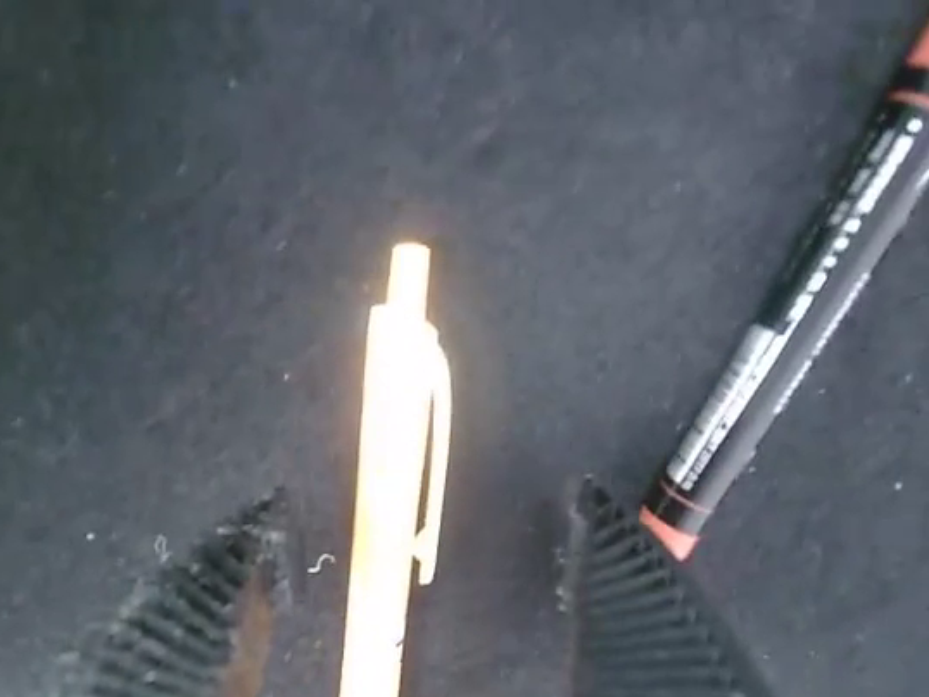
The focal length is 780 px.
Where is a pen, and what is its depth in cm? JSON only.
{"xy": [399, 382], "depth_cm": 12.7}
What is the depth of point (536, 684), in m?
0.158
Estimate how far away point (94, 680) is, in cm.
8.8
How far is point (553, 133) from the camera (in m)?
0.117
